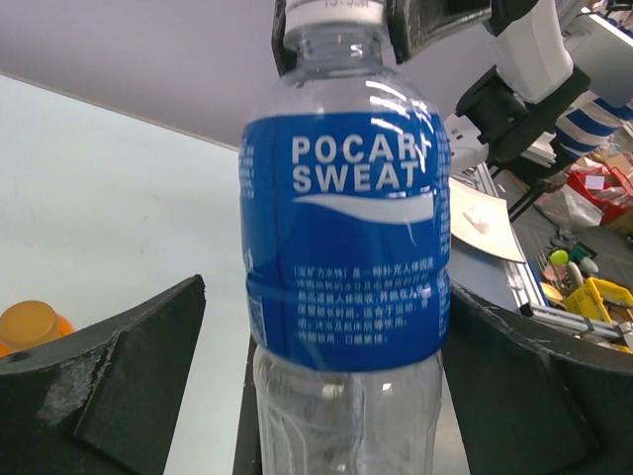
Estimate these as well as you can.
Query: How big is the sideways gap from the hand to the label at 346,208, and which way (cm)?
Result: right by 0.8
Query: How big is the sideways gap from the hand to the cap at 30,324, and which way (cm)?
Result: left by 23.6
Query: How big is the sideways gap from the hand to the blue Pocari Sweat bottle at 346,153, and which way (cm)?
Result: right by 0.8
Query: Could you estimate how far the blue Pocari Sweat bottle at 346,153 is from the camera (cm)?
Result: 9.2
